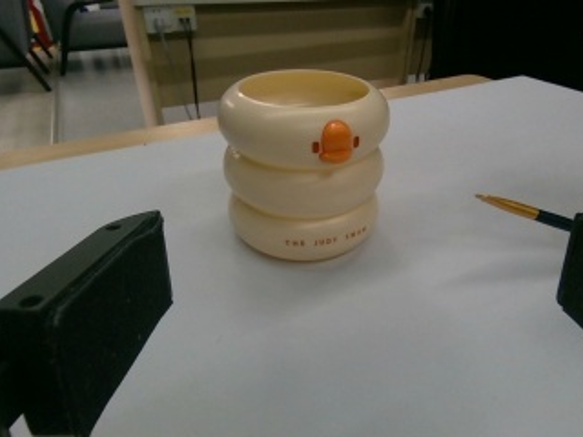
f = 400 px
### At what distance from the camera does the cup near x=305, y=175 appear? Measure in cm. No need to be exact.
22

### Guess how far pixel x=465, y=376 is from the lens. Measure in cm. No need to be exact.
18

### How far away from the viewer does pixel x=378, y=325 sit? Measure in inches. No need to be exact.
8

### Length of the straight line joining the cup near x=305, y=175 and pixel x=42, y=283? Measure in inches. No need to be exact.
6

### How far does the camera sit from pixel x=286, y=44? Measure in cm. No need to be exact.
162

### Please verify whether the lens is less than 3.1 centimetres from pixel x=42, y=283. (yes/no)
No

